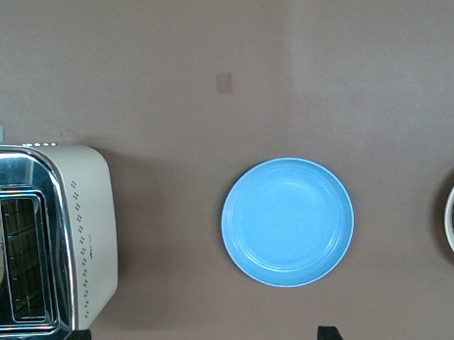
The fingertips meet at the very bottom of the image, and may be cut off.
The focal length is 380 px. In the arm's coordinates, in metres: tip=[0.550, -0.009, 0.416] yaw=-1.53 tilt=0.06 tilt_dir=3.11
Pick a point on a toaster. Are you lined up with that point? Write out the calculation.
Toaster: pixel (44, 194)
Spot straight below the gripper: (226, 192)
Error right in the image ≈ -0.189 m
Error up in the image ≈ 0.028 m
Image right, in the arm's axes = (cos(yaw), sin(yaw)) = (cos(-1.53), sin(-1.53)) = (0.041, -0.999)
Image up, in the arm's axes = (-sin(yaw), cos(yaw)) = (0.999, 0.041)
Move = error right × image right + error up × image up = -0.189 × (0.041, -0.999) + 0.028 × (0.999, 0.041) = (0.020, 0.190) m
Goal = tip + move = (0.550, -0.009) + (0.020, 0.190) = (0.570, 0.181) m
Distance to move = √(0.020² + 0.190²) = 0.191 m
Lined up (within 0.02 m)? 0.191 ≥ 0.02, so no
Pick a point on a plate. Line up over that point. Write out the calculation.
Plate: pixel (288, 218)
Spot straight below the gripper: (226, 192)
Error right in the image ≈ 0.095 m
Error up in the image ≈ -0.042 m
Image right, in the arm's axes = (cos(yaw), sin(yaw)) = (cos(-1.53), sin(-1.53)) = (0.041, -0.999)
Image up, in the arm's axes = (-sin(yaw), cos(yaw)) = (0.999, 0.041)
Move = error right × image right + error up × image up = 0.095 × (0.041, -0.999) + (-0.042) × (0.999, 0.041) = (-0.038, -0.097) m
Goal = tip + move = (0.550, -0.009) + (-0.038, -0.097) = (0.512, -0.106) m
Distance to move = √((-0.038)² + (-0.097)²) = 0.104 m
Lined up to begin with (within 0.02 m)? 0.104 ≥ 0.02, so no
